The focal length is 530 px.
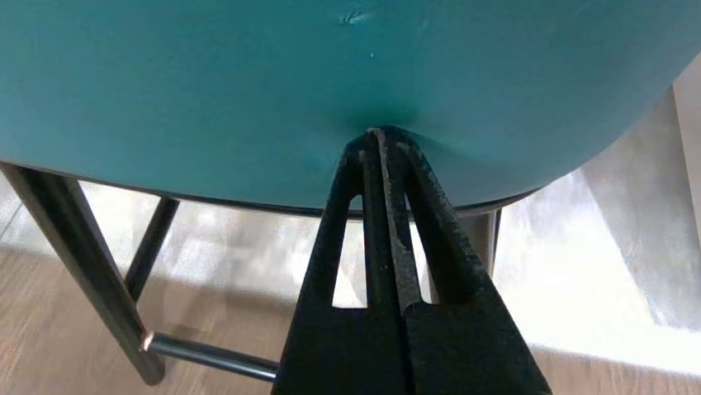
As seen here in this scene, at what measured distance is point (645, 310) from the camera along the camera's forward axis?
2.309 ft

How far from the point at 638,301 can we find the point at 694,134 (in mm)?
225

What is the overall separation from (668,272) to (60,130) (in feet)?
2.556

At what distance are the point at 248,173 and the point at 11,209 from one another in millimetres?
861

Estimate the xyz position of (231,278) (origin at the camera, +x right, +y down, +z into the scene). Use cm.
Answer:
(-17.0, 11.4, 76.2)

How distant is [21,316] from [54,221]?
45.9 cm

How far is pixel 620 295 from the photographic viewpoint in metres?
0.716

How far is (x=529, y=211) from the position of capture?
31.10 inches

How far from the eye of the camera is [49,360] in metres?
0.718

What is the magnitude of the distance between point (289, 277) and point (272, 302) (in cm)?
4.1

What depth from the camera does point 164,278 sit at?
0.768m

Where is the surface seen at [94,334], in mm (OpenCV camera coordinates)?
(-353, 188, 733)

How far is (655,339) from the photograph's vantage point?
0.685 meters

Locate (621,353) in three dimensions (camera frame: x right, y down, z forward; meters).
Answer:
(0.334, 0.192, 0.679)

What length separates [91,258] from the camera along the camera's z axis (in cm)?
44.1

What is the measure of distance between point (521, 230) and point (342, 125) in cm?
69.6

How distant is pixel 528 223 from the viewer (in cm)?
77.9

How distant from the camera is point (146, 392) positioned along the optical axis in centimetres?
68.9

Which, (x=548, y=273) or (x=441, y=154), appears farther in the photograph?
(x=548, y=273)
